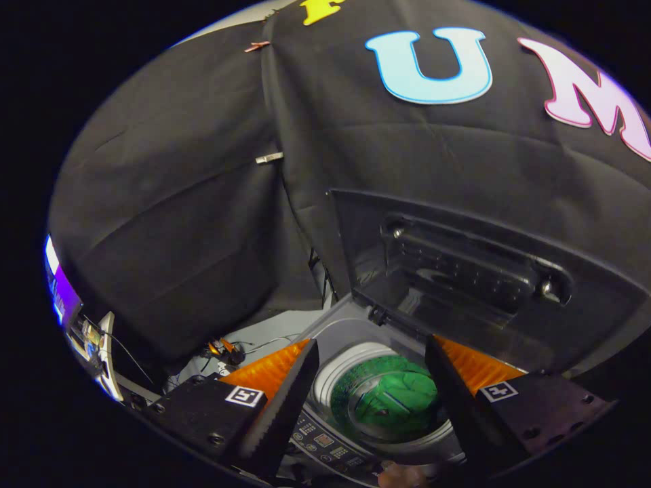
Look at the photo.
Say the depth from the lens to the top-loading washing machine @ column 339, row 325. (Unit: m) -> The depth is 0.333 metres.
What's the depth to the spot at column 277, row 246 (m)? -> I'd estimate 0.998 metres.
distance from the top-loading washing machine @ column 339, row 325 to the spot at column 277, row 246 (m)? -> Around 0.719 metres.
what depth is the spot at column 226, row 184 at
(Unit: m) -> Roughly 0.752 metres.
